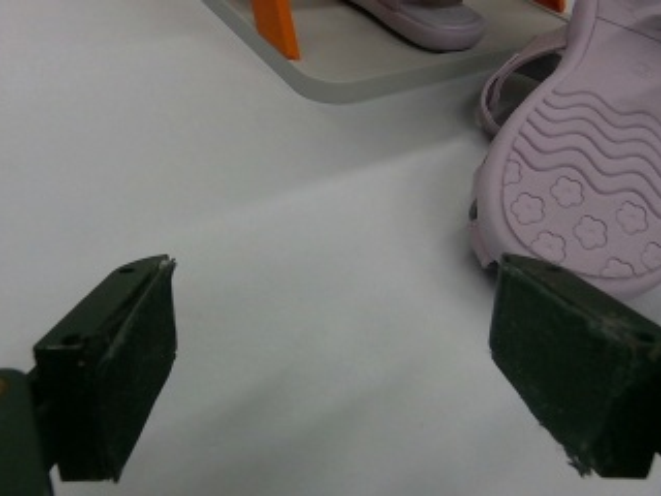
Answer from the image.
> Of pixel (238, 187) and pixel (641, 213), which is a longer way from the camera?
pixel (238, 187)
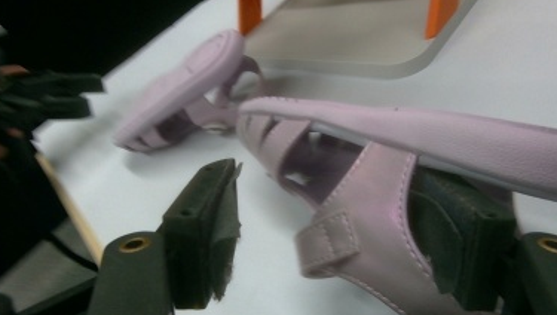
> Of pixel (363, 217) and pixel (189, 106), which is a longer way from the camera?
pixel (189, 106)
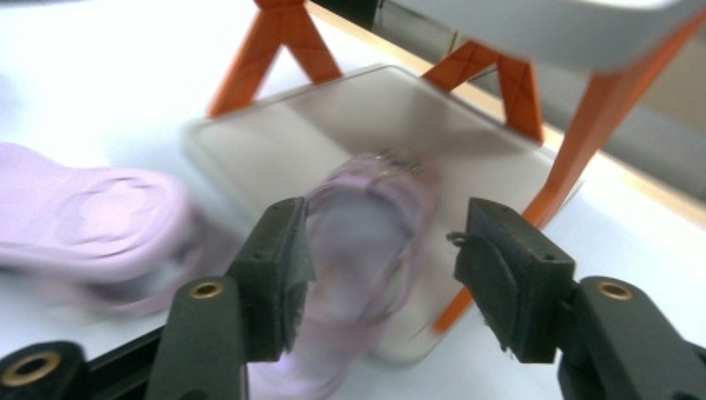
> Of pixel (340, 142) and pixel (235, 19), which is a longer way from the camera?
pixel (235, 19)
